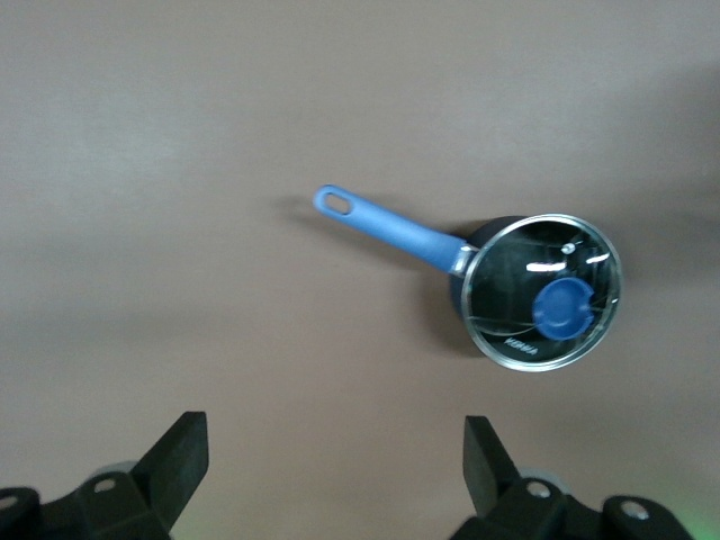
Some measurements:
> From the wrist camera, does the pot at column 541, row 290 show up left or right of the gripper?
right
> How far does the arm still need to advance before the fingertips are even with the pot at column 541, row 290?
25.3 cm
> From the gripper's perspective, how far above or below its aim is the pot at column 541, row 290?
2.5 cm up
